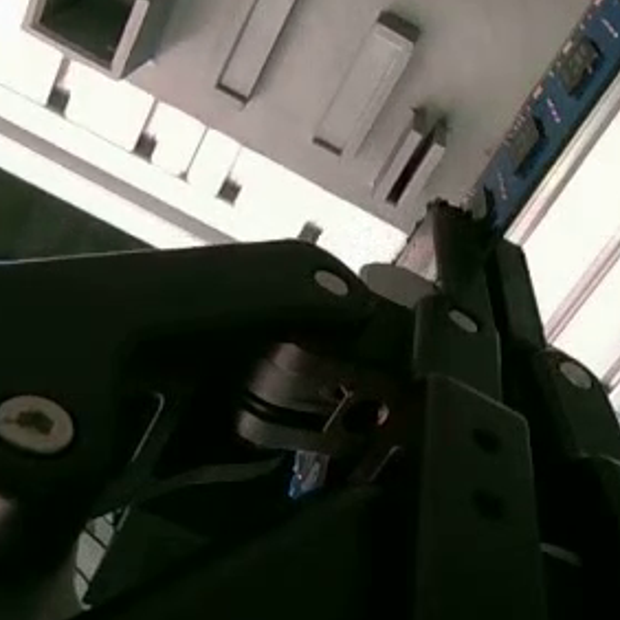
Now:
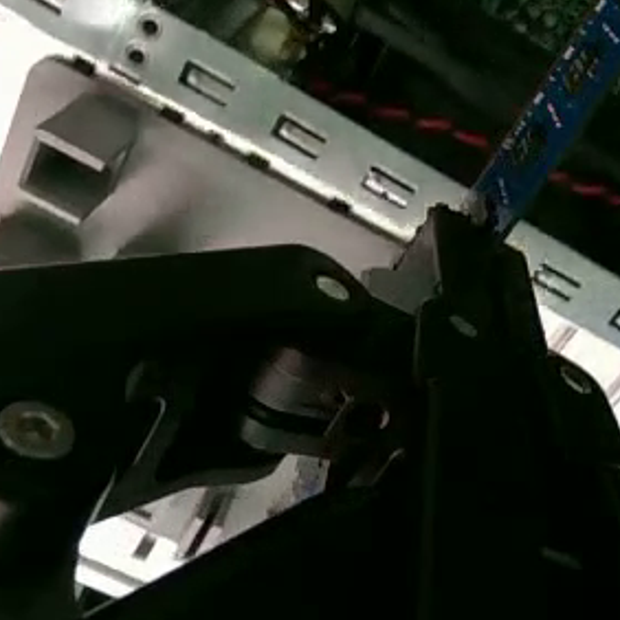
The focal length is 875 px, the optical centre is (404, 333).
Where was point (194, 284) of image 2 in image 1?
on the gripper
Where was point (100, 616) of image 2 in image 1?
on the gripper
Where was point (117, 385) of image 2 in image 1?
on the gripper
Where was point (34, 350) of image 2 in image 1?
on the gripper
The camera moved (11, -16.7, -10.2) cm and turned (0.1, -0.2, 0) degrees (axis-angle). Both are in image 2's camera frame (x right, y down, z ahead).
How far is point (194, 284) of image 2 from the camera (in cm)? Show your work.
In image 1: it moves with the camera, so can't triangulate
Depth by eye ≈ 10.2 cm
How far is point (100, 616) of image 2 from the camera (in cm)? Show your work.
In image 1: it moves with the camera, so can't triangulate
Depth by eye ≈ 6.6 cm
